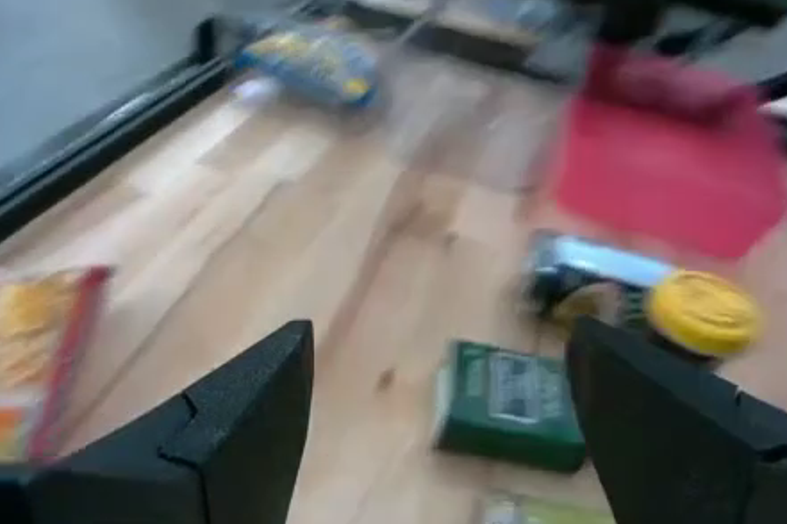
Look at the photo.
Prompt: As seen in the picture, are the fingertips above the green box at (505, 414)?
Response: yes

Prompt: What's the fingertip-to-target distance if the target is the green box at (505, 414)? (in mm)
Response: ~212 mm

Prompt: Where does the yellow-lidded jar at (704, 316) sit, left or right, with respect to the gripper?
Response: right

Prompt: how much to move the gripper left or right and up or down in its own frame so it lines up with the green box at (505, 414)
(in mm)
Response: 50 mm to the right, then 134 mm down

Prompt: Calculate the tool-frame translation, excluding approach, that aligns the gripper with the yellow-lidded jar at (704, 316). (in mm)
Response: 135 mm to the right, then 69 mm down

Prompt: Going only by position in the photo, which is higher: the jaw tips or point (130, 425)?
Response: the jaw tips

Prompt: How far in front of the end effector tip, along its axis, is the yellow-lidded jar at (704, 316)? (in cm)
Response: ~14.3 cm

